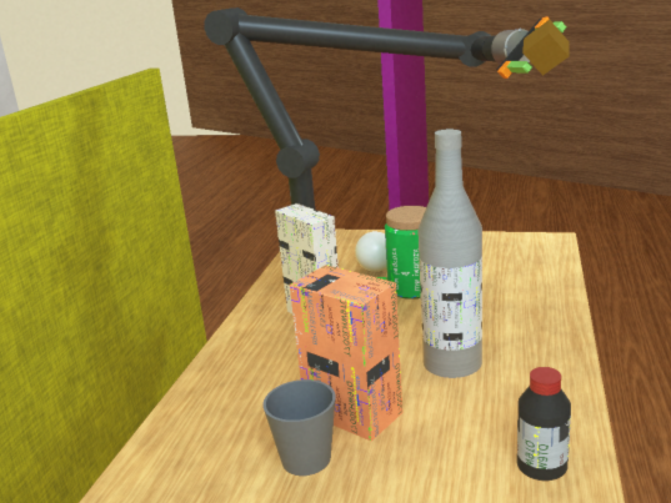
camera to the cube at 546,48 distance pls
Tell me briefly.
About 974 millimeters from the camera.
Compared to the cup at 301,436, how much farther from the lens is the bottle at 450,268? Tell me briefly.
Close to 109 millimeters.
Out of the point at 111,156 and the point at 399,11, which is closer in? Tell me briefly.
I'd say the point at 111,156.
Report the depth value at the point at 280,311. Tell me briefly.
It's about 1074 millimeters away.
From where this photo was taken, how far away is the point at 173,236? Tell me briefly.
The point at 173,236 sits about 1412 millimeters away.
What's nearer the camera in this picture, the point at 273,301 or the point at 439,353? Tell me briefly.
It's the point at 439,353.
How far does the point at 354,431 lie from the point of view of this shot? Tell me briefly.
Roughly 781 millimeters.
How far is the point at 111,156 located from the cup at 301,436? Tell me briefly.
Around 693 millimeters.
